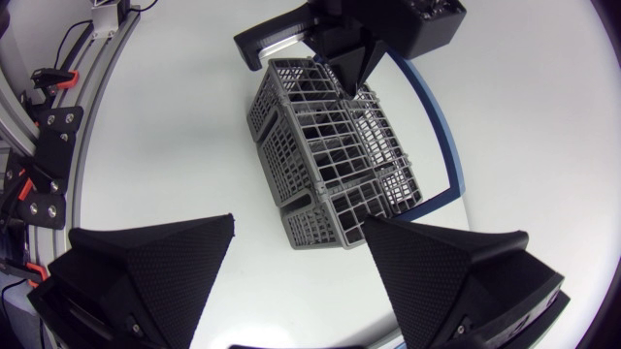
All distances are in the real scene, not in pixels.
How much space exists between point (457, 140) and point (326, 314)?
644 millimetres

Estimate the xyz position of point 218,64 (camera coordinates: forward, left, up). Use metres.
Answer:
(0.343, 0.146, 0.175)

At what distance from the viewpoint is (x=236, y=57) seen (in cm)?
36.6

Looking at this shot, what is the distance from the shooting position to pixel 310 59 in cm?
25.4

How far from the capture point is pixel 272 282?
0.250 meters

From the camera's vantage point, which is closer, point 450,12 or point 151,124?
point 450,12

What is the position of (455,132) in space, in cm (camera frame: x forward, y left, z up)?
(59.2, -50.5, 10.2)

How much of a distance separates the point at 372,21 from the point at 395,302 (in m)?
0.130

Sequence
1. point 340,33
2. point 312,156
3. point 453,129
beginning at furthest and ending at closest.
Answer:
point 453,129
point 312,156
point 340,33

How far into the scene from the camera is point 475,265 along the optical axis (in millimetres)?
35

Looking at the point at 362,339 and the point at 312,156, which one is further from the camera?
the point at 362,339

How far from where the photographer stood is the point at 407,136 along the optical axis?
0.510m

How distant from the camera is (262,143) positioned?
0.296 meters

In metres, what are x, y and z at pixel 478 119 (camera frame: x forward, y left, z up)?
(0.510, -0.547, 0.135)

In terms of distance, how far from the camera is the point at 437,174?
1.699ft

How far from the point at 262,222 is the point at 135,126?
0.740ft

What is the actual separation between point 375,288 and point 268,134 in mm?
297

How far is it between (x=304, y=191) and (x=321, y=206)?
0.031 meters

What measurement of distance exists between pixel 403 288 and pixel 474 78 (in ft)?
2.444

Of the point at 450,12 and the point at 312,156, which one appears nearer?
the point at 450,12

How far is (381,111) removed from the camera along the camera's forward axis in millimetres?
284

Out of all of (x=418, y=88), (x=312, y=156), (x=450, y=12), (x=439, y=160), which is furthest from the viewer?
(x=439, y=160)

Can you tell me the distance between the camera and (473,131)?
530 millimetres
